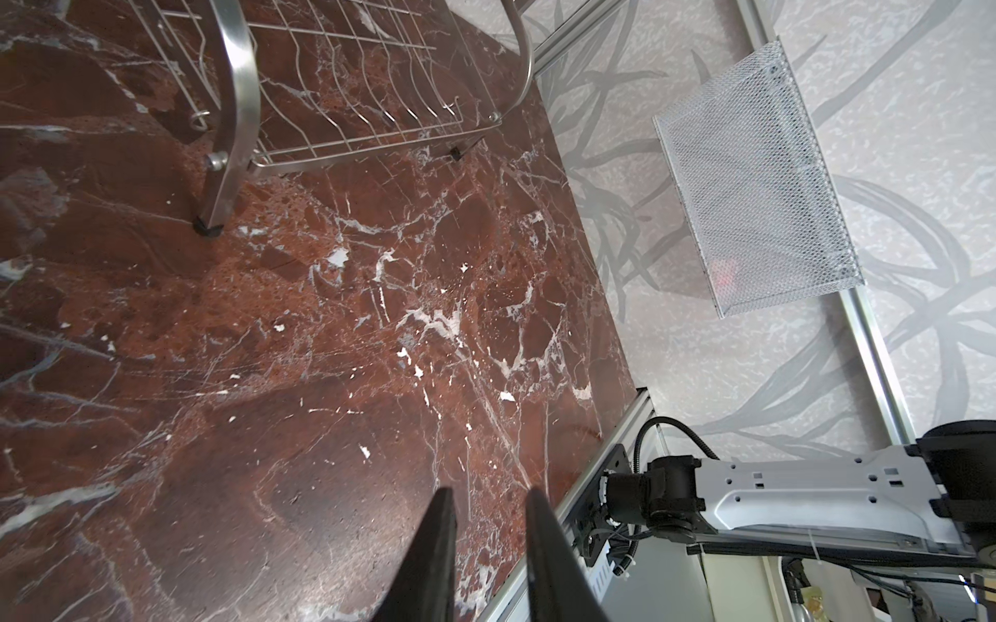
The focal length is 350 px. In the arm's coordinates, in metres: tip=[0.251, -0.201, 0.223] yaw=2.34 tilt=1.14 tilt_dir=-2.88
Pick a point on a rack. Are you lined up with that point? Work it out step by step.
Rack: pixel (382, 87)
Spot straight below the gripper: (249, 501)
Gap right in the image ≈ 0.025 m
Gap up in the image ≈ 0.399 m
Image right, in the arm's axes = (cos(yaw), sin(yaw)) = (cos(2.34), sin(2.34)) = (-0.696, 0.718)
Image up, in the arm's axes = (-sin(yaw), cos(yaw)) = (-0.718, -0.696)
Move = gap right × image right + gap up × image up = 0.025 × (-0.696, 0.718) + 0.399 × (-0.718, -0.696) = (-0.304, -0.260) m
New position = tip + move = (0.251, -0.201) + (-0.304, -0.260) = (-0.053, -0.461) m
Length of the move = √((-0.304)² + (-0.260)²) = 0.400 m
Lined up (within 0.02 m)? 0.400 ≥ 0.02, so no
